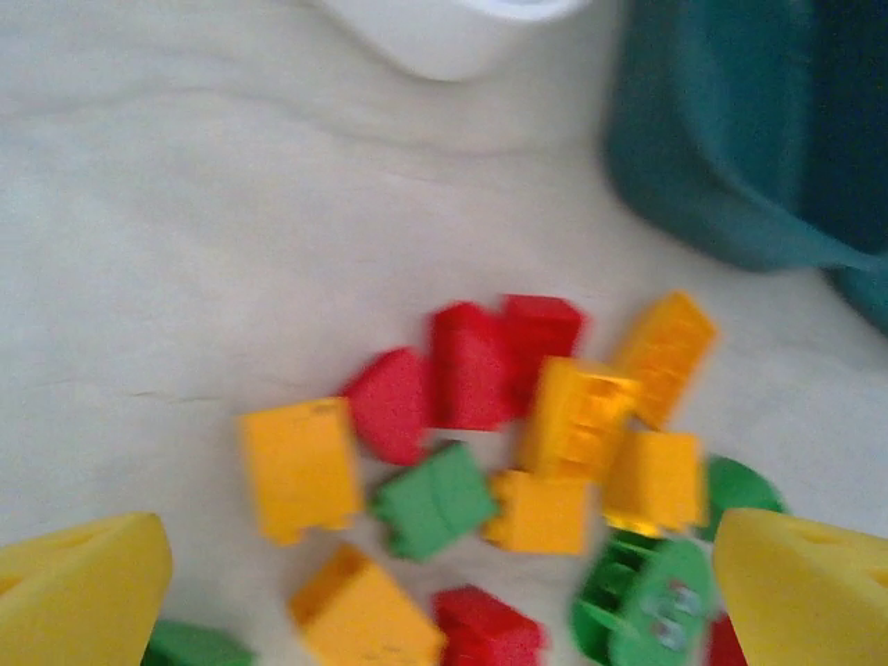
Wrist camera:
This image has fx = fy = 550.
- Ranking the objects by how close they appear to the image's bottom edge, closest first, does the red lego at pixel (386, 396) rank above the green lego at pixel (439, 500)?
= no
- From the camera's spot, on which side of the green lego at pixel (439, 500) should I tell someone to look for the orange lego at pixel (297, 444), left or right?
= left
- If you pan a magnifier downward starting at the photo's top edge, which of the green lego at pixel (439, 500) or the red lego at pixel (386, 396) does it pass over first?
= the red lego
